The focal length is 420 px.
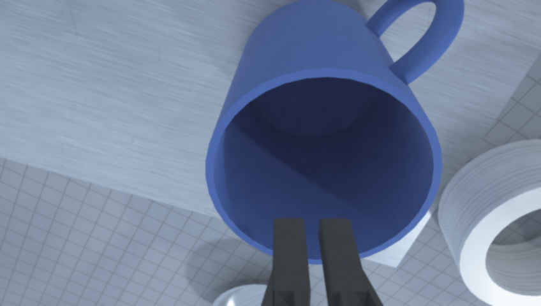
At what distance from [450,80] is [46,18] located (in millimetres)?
243

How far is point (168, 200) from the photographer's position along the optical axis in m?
0.312

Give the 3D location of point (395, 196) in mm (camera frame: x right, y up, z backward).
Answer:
(55, -19, -184)

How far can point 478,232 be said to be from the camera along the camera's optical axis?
0.821ft

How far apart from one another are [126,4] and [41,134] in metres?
0.114

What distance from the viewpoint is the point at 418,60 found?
14.8 centimetres

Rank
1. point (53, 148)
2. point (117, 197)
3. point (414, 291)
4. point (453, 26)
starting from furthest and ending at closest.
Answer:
point (414, 291) → point (117, 197) → point (53, 148) → point (453, 26)

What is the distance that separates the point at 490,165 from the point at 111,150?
0.824 feet

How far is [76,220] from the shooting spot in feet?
1.078

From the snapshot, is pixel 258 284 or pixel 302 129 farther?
pixel 258 284

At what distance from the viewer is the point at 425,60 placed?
14.8 centimetres

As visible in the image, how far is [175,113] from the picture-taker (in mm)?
275

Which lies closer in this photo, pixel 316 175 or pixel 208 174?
pixel 208 174

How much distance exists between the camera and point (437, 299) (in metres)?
0.351

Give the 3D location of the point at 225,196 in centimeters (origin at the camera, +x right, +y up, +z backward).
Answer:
(-1.9, -1.8, -17.4)

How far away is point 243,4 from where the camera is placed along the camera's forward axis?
237 mm

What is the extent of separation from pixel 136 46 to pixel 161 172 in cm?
9.1
